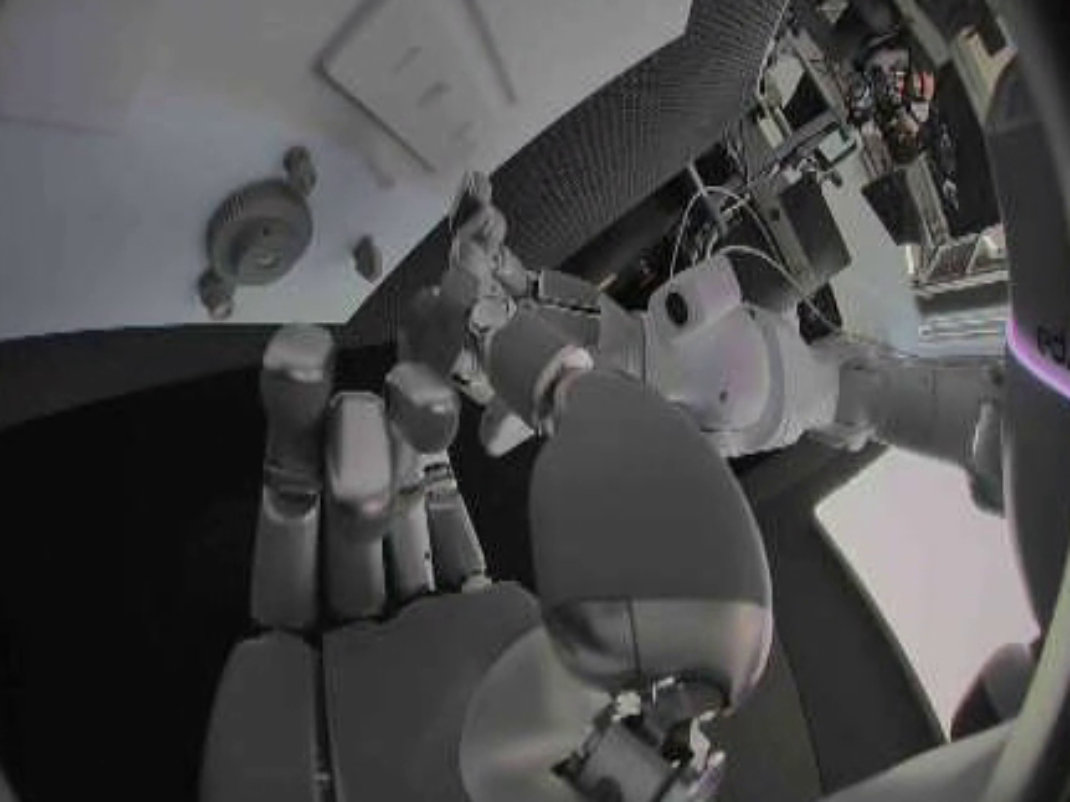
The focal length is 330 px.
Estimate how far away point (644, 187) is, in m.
0.51
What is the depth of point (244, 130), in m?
0.10
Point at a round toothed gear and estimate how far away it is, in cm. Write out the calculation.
Pixel: (264, 227)
Endpoints: (260, 182), (260, 284)
Apparent span = 284 - 182 = 102 px
Physical span ≈ 4.7 cm
Distance from the camera = focal length · physical span / apparent span = 330 · 4.7 / 102 = 15.2 cm
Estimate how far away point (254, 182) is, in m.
0.13
